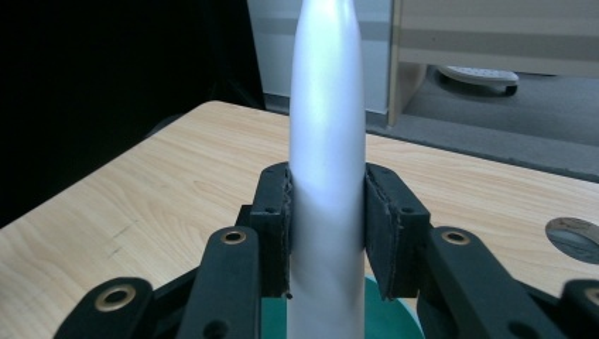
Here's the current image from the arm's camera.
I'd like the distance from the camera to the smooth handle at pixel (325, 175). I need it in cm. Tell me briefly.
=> The distance from the camera to the smooth handle at pixel (325, 175) is 9.0 centimeters.
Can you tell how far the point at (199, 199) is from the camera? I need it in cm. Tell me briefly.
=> The point at (199, 199) lies at roughly 36.4 centimeters from the camera.
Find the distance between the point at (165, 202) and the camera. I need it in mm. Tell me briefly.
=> The camera is separated from the point at (165, 202) by 367 millimeters.
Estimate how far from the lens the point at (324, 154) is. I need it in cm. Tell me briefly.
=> The estimated depth of the point at (324, 154) from the camera is 9.0 centimeters.
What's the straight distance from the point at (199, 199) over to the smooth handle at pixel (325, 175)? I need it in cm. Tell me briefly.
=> From the point at (199, 199) to the smooth handle at pixel (325, 175) it is 30.3 centimeters.
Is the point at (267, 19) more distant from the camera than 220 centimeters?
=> Nope
